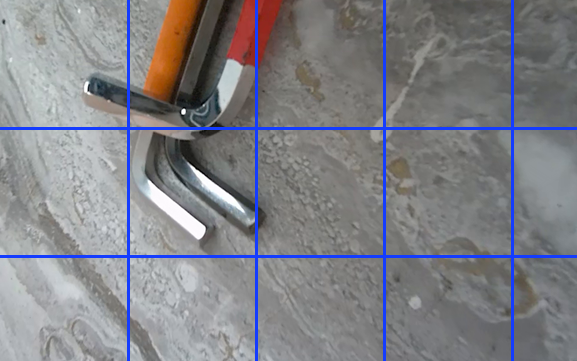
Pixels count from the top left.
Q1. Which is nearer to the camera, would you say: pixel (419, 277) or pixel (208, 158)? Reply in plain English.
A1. Pixel (419, 277), it seems.

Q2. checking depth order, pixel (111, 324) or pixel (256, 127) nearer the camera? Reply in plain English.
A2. Pixel (256, 127) is closest.

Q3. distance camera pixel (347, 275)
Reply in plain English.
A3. Close to 13.5 cm.

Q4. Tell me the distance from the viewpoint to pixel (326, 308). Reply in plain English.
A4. I'd estimate 14.0 cm.

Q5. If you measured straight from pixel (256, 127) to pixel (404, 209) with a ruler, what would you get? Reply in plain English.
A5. Somewhere around 4.8 cm.

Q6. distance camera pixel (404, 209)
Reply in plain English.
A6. 12.5 cm, roughly.

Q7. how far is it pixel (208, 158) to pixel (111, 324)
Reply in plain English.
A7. Straight line: 9.0 cm.

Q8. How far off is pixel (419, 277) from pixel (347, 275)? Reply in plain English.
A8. ~1.9 cm

